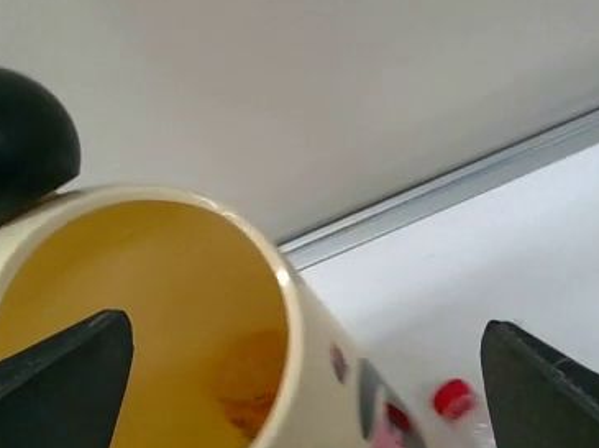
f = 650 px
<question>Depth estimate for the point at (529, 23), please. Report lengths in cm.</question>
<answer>Roughly 53.3 centimeters</answer>
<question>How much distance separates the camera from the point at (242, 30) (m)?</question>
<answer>Roughly 0.503 meters</answer>
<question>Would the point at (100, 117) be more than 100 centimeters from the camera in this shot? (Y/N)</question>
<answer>N</answer>
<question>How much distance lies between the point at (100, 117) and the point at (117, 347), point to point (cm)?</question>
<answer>Roughly 43.4 centimeters</answer>
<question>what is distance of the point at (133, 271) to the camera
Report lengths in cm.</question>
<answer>Roughly 32.3 centimeters</answer>
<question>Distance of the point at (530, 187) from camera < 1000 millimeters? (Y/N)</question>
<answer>Y</answer>
